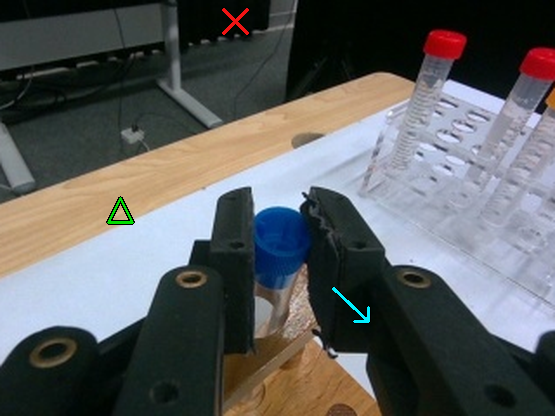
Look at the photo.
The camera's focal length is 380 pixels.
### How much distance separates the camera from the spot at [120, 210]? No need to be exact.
29 centimetres

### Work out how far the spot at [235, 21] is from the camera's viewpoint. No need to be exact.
226 centimetres

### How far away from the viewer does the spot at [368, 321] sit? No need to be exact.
8 centimetres

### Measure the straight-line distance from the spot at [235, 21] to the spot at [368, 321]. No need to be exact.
248 centimetres

